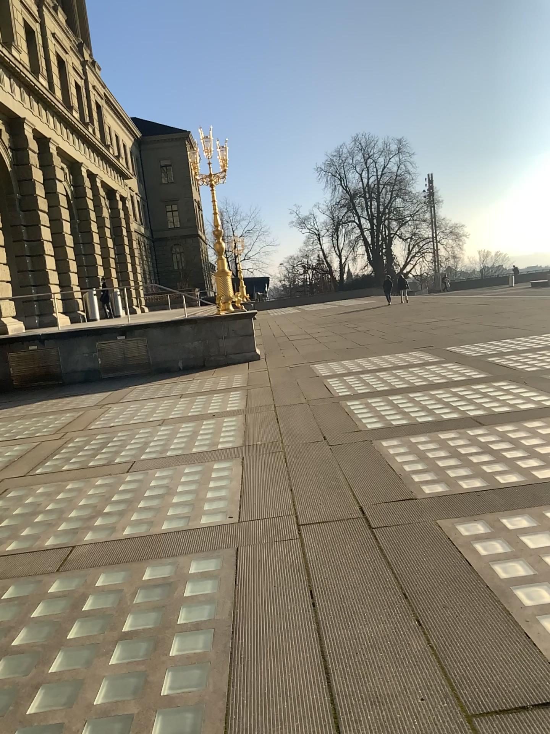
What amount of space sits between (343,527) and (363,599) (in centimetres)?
86

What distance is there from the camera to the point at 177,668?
8.48 feet

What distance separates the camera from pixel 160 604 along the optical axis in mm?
3125

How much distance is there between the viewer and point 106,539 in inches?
158

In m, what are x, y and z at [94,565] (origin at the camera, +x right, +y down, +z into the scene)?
(-1.07, 1.22, 3.62)

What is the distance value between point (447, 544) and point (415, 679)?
1.17 metres

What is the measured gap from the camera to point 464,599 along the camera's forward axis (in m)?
2.81

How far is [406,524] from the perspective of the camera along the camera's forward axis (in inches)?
147

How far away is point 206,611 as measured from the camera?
303cm

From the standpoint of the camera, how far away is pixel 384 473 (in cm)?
471

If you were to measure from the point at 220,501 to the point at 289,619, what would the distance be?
177 centimetres

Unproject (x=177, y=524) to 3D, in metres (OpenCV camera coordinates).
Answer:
(-0.66, 1.14, 4.20)

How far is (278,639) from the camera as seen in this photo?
268 cm

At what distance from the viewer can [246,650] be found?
2631mm

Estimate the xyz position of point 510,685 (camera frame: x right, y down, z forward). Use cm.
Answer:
(86, 118, 220)
